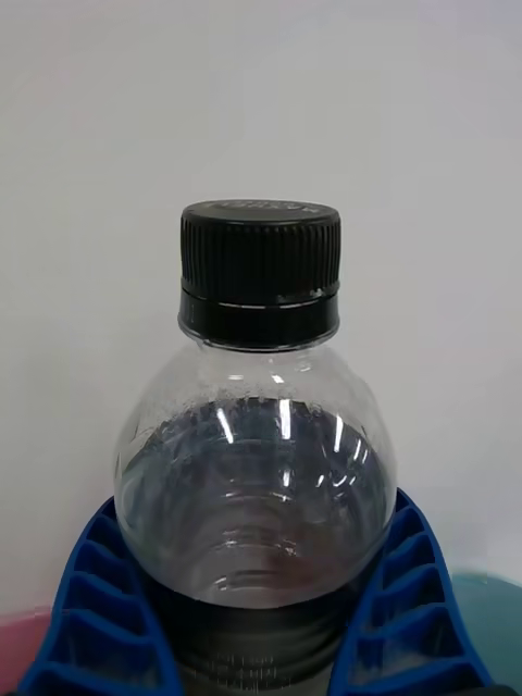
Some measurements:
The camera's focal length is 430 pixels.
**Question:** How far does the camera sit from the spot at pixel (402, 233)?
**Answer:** 24.8 cm

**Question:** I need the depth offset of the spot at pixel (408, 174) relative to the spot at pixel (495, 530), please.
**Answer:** -9.7 cm

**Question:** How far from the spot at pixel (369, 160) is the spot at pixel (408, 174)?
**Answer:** 2.5 cm

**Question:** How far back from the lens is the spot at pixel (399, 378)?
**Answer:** 26.8 cm

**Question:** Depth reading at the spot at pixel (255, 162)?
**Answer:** 22.7 cm

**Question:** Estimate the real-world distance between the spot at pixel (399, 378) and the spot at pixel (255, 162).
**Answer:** 15.4 cm

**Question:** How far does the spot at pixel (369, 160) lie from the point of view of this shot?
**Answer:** 23.6 cm

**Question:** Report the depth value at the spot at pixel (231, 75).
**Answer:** 22.1 cm

